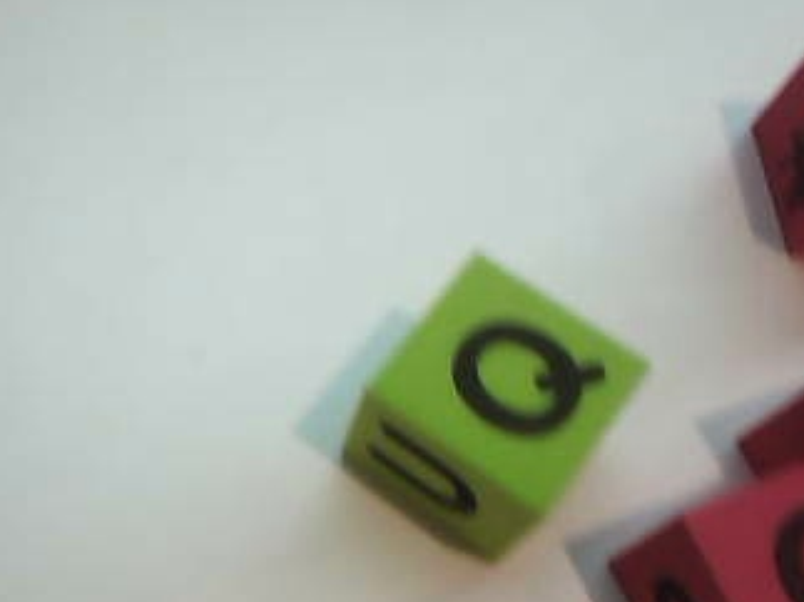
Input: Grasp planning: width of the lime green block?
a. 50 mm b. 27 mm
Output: a
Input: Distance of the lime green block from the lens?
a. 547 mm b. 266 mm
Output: b
